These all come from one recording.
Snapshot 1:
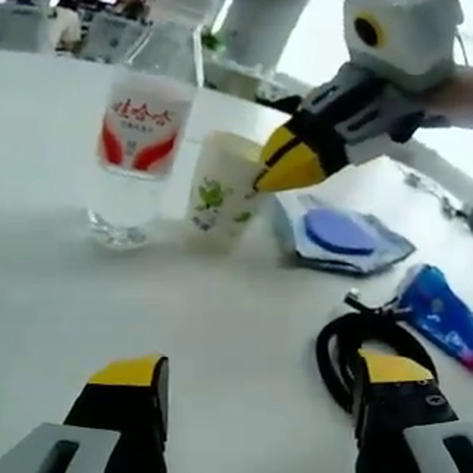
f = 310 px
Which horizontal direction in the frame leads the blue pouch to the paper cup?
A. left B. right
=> A
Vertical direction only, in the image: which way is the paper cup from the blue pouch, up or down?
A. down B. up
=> B
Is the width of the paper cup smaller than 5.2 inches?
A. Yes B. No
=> A
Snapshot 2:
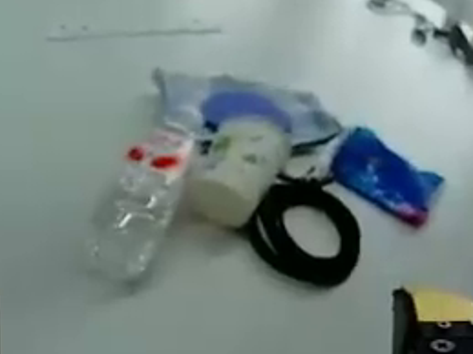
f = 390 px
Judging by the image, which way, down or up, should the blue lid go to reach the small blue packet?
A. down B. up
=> A
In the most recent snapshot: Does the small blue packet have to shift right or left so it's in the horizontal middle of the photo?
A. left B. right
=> A
